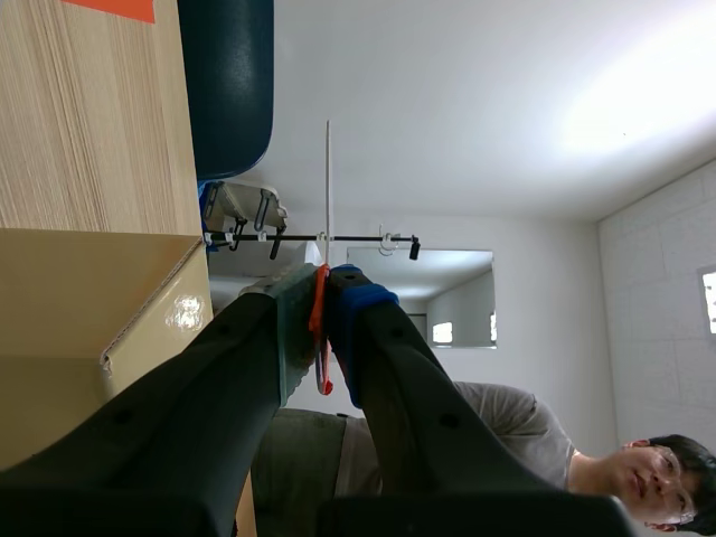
Along the camera's viewing axis, point x=365, y=43 is 4.1 ft out.
Point x=684, y=301 sits 6.4 ft from the camera.
The scene depth at point x=582, y=285 is 8.3 ft.
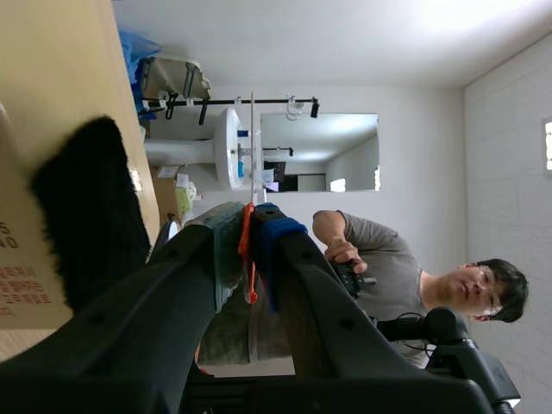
Along the camera's viewing axis, point x=9, y=258 is 0.5 ft out.
Point x=419, y=123 sits 8.0 ft from the camera.
The scene depth at point x=338, y=127 is 8.6 ft.
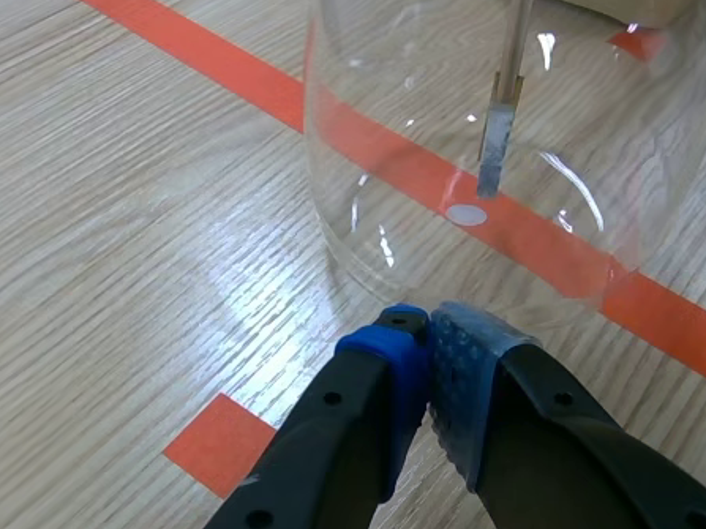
Along the camera's viewing axis, point x=550, y=441 is 0.3 ft out.
Point x=67, y=237 sits 0.6 ft from the camera.
The scene depth at point x=40, y=76 is 0.8 ft.
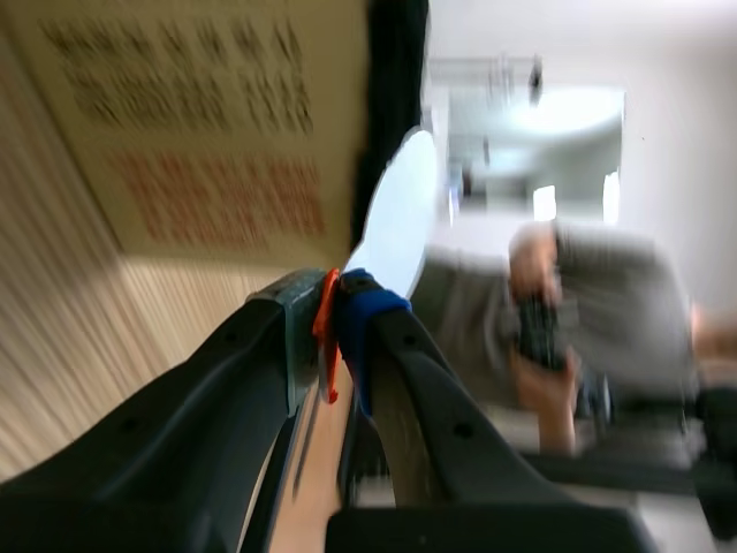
Along the camera's viewing axis, point x=53, y=85 is 0.4 ft out.
Point x=81, y=474 sits 0.2 ft from the camera.
The scene depth at point x=184, y=171 is 0.5 ft.
